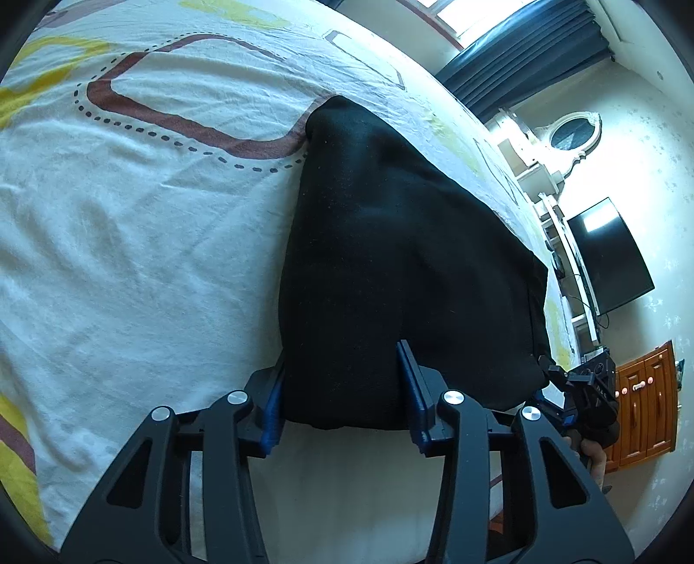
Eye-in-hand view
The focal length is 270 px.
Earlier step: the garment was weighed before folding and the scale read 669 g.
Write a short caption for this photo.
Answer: Grippers handling folded black fabric
What's the camera depth reading for the spot at pixel (284, 310) (centimeters)?
Answer: The depth is 10.7cm.
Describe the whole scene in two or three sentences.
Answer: A gripper with dark jaws and blue tips is at the edge of a piece of folded black fabric lying on a pale patterned sheet. Another gripper is visible at the right, with part of a hand near it. The room behind has a dark curtain by a window, a flat screen, an oval mirror and an orange-brown wooden cabinet.
Give me the direct distance from the bed @ (130, 239) to the spot at pixel (517, 125). Give it in centimeters.
Answer: It comes to 312.4cm.
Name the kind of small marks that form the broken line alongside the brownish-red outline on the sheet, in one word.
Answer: Dots
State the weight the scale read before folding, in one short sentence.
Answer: The scale read 669 g.
Can you tell me whether the spot at pixel (252, 352) or the spot at pixel (387, 133) is closer to the camera?
Answer: It's the spot at pixel (252, 352).
